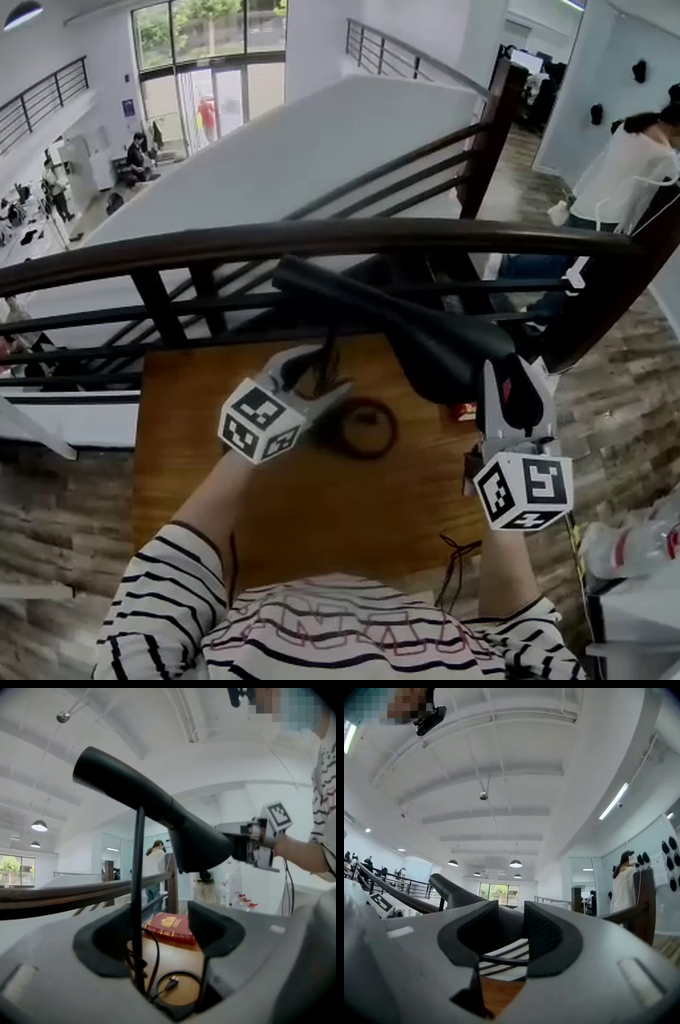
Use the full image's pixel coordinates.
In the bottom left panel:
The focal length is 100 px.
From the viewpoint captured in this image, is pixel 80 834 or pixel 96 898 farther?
pixel 80 834

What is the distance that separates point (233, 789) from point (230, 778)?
0.808 feet

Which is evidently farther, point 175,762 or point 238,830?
point 175,762

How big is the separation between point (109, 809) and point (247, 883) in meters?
3.71

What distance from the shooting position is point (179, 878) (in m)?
3.71

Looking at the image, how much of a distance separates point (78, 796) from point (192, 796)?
417.5cm

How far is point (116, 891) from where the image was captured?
41.5cm

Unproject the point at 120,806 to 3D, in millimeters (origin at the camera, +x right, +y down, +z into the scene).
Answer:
(-1051, -1106, 1922)

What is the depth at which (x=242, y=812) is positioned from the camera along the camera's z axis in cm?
168.5

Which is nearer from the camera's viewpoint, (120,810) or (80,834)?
(120,810)

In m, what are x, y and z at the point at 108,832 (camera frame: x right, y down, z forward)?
(-2.275, -0.918, 3.300)

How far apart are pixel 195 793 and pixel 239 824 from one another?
169.1 cm

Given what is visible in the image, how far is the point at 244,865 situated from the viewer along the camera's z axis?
203.8 centimetres

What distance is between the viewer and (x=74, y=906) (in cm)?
23.3

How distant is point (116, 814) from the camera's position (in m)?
1.93

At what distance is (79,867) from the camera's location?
2.72m

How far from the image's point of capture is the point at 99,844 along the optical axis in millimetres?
2878
